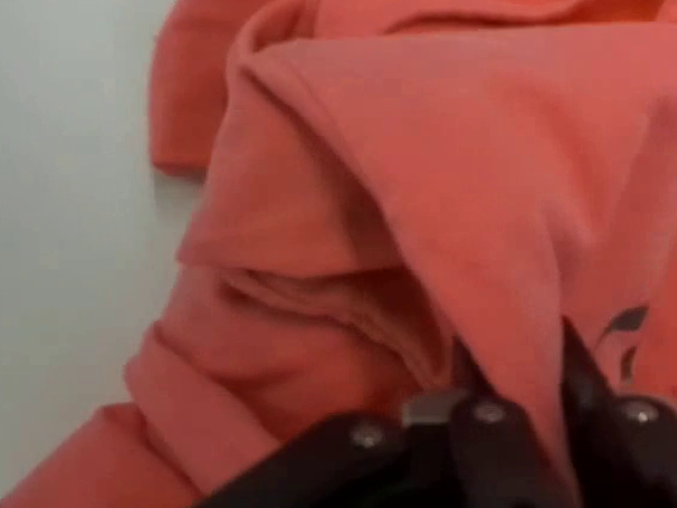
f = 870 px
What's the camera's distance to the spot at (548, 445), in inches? Maybe 5.5in.
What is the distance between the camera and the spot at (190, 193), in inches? The camera is 10.2in from the spot at (190, 193).
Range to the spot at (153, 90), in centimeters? It's 24.3cm away.
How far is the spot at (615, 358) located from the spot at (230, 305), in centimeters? My estimate is 8.9cm.
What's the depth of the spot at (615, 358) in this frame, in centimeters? That's 17.7cm.
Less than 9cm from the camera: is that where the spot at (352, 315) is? nope
